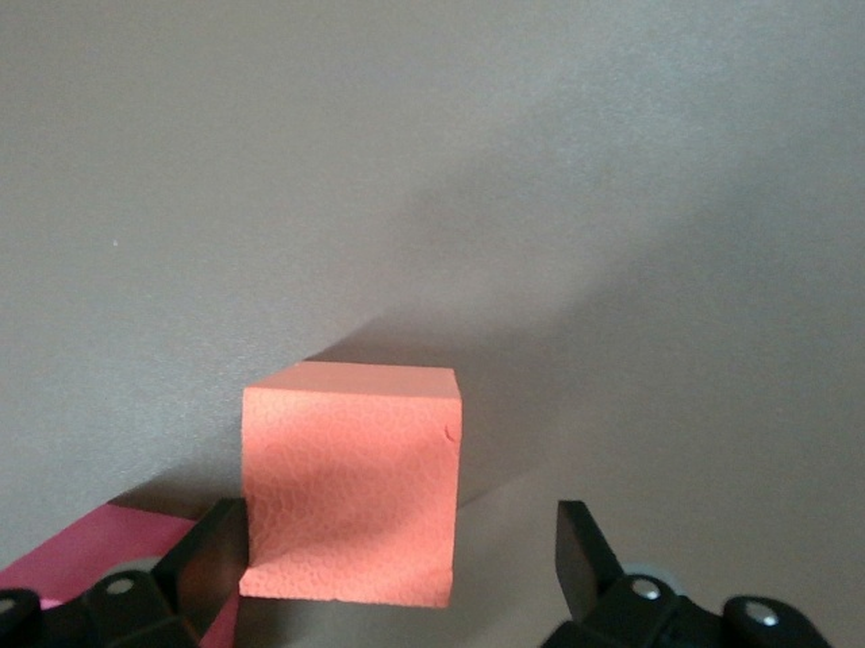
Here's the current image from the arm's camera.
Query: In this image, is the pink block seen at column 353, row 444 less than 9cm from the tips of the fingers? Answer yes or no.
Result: Yes.
